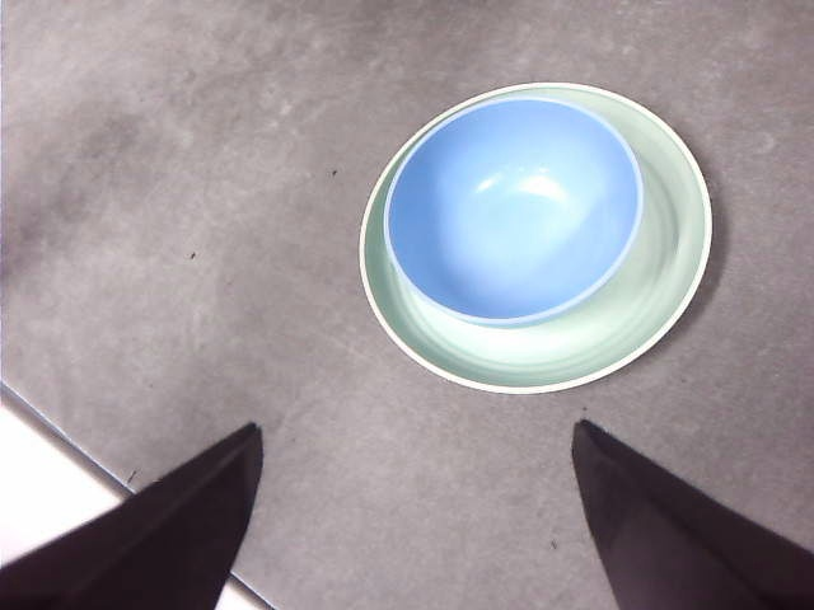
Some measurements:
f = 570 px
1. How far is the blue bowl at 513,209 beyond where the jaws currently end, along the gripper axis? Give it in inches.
Around 10.5 inches to go.
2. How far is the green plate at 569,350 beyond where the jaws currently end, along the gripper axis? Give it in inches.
Around 7.4 inches to go.
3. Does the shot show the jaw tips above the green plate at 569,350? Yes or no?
No.
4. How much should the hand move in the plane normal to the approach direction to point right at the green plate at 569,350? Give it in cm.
Shift 8.5 centimeters to the right and 7.0 centimeters down.
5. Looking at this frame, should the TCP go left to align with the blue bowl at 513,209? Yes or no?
No
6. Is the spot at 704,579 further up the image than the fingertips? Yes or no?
No.
